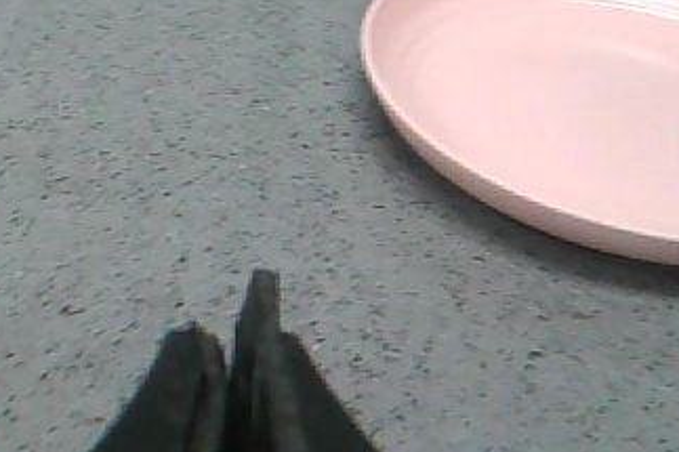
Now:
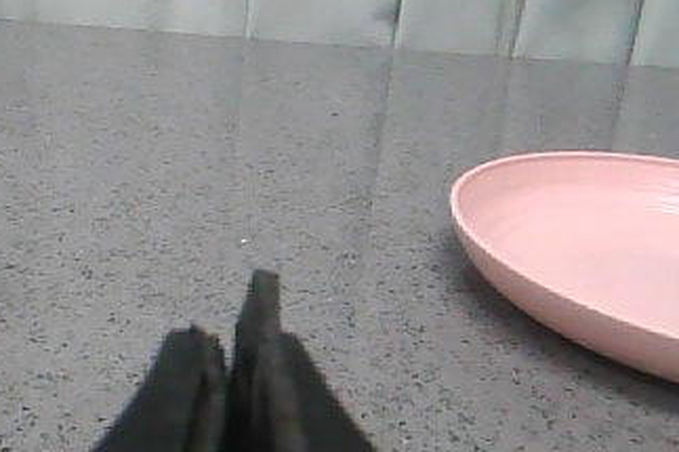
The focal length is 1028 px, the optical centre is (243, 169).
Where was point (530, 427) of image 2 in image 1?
[440, 313]
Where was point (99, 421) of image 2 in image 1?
[13, 361]
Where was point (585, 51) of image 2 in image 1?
out of view
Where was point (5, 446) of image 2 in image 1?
out of view
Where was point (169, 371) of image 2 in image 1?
on the gripper
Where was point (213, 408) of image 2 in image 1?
on the gripper
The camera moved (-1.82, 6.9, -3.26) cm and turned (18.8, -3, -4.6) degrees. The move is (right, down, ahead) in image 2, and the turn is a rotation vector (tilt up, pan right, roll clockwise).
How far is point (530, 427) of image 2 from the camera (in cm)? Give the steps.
In image 1: (440, 313)
Lens distortion: small
Corrected for the turn = (440, 313) rotated by (-18.8, 3, 4.6) degrees = (494, 712)
Shift in y = 712 − 427 = 285 px
Pixels from centre = 712 − 169 = 543 px
Depth = (focal length × move down − pixels from centre × move ahead) ÷ shift = (1028 × 6.9 − 543 × (-3.26)) ÷ 285 = (7093.2 − (-1770.18)) ÷ 285 = 8863.38 ÷ 285 = 31.1 cm
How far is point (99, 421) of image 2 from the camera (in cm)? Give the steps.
In image 1: (13, 361)
Lens distortion: small
Corrected for the turn = (13, 361) rotated by (-18.8, 3, 4.6) degrees = (14, 722)
Shift in y = 722 − 421 = 301 px
Pixels from centre = 722 − 169 = 553 px
Depth = (focal length × move down − pixels from centre × move ahead) ÷ shift = (1028 × 6.9 − 553 × (-3.26)) ÷ 301 = (7093.2 − (-1802.78)) ÷ 301 = 8895.98 ÷ 301 = 29.6 cm
